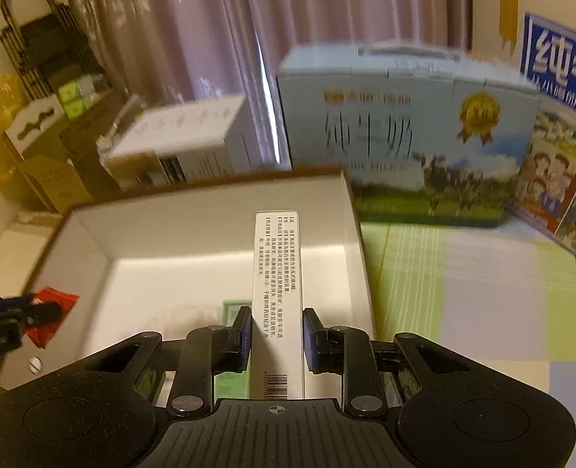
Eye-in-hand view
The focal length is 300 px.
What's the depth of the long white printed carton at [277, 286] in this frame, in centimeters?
13.8 centimeters
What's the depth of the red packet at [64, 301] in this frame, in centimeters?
20.9 centimeters
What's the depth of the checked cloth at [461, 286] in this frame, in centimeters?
30.2 centimeters
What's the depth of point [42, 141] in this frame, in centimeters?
85.8 centimeters
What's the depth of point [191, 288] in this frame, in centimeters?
35.2 centimeters
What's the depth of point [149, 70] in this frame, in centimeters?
127.6 centimeters
